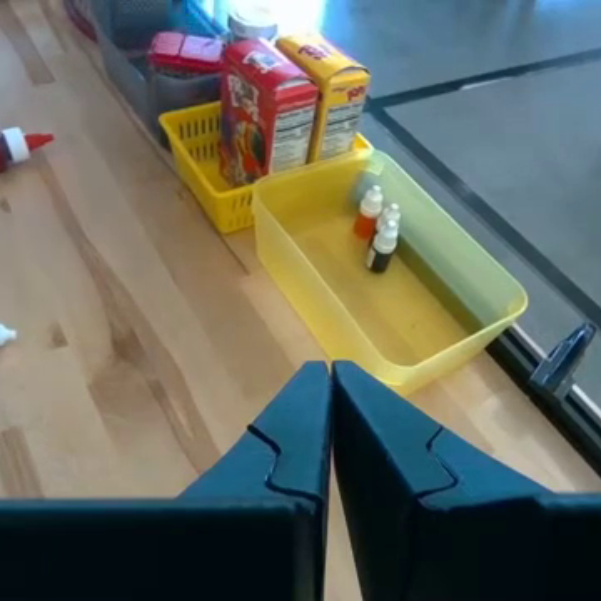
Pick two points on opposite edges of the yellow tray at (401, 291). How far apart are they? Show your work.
True span ≈ 14.0 cm
Edge pixels: (309, 330), (436, 202)
Apparent span = √((436 - 309)² + (330 - 202)²) = 180 px
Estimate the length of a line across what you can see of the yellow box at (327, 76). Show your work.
True span ≈ 9.0 cm
Edge pixels: (316, 35), (349, 149)
Apparent span = √((349 - 316)² + (149 - 35)²) = 119 px
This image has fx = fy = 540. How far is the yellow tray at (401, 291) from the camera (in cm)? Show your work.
Depth = focal length × true span / apparent span = 540 × 14.0 / 180 = 42.0 cm
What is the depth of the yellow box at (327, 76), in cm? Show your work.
Depth = focal length × true span / apparent span = 540 × 9.0 / 119 = 40.8 cm
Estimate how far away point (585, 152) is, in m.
2.131
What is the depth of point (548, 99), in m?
2.352
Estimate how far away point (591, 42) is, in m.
2.763
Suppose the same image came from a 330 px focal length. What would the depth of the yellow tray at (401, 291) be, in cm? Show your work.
Depth = focal length × true span / apparent span = 330 × 14.0 / 180 = 25.7 cm
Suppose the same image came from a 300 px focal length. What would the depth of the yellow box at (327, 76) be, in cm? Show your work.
Depth = focal length × true span / apparent span = 300 × 9.0 / 119 = 22.7 cm
